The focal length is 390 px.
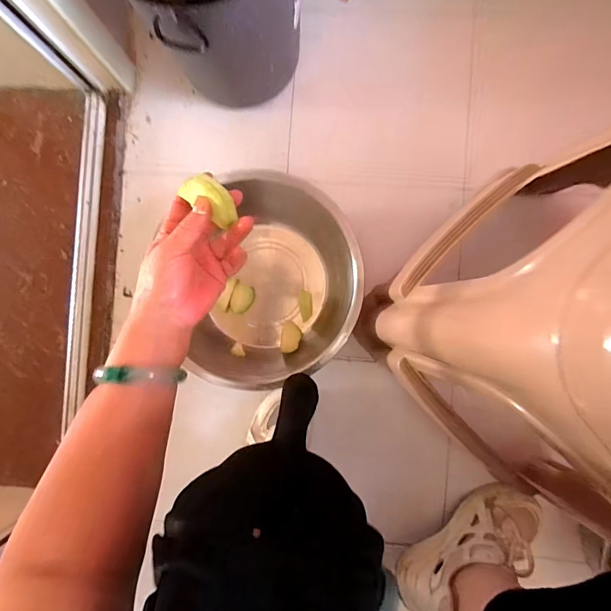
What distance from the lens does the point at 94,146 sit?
2.245 ft

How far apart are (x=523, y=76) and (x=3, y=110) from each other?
0.898 m

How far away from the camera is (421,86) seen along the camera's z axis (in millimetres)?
652

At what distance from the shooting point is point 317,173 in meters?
0.653

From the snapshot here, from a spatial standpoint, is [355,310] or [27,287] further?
[27,287]

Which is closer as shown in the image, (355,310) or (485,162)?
(355,310)

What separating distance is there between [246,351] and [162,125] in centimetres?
43.1

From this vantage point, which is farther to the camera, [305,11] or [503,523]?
[305,11]

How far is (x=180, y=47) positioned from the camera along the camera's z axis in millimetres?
485

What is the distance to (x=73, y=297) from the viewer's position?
26.55 inches

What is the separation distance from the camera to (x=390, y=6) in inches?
26.60

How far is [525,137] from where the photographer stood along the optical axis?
0.607 meters

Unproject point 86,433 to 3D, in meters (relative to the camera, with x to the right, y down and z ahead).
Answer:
(-0.167, 0.098, 0.296)

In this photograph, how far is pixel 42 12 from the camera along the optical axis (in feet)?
1.608

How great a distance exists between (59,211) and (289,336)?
46.4 centimetres

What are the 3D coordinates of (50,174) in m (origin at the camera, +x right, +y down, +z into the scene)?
(-0.450, -0.231, 0.685)

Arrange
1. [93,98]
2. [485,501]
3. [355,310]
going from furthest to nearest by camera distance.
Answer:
[93,98] > [485,501] > [355,310]

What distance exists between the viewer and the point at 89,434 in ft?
0.970

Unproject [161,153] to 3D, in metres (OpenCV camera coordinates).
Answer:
(-0.258, -0.273, 0.697)

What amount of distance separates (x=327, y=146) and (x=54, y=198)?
19.24 inches

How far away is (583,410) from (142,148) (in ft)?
2.426

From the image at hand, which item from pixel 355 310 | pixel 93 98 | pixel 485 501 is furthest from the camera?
pixel 93 98

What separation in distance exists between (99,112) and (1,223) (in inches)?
10.21
